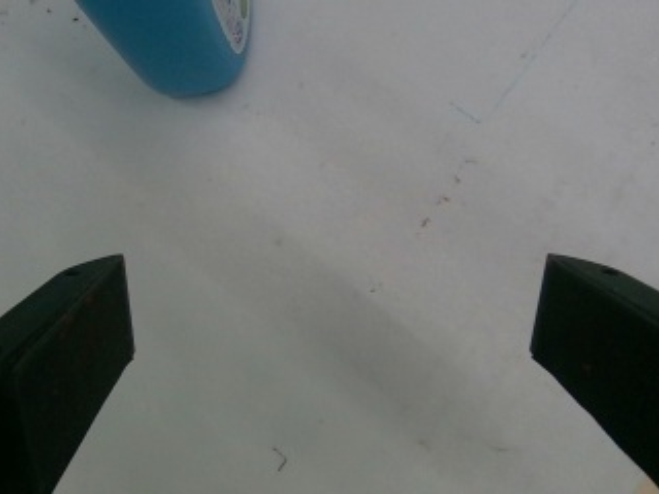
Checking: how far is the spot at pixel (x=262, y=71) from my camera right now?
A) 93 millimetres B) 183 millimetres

B

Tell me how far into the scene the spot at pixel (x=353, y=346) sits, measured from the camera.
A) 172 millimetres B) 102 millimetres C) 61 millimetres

A

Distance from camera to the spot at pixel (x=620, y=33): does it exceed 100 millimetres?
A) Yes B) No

A

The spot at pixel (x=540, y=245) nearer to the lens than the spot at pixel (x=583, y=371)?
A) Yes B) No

B

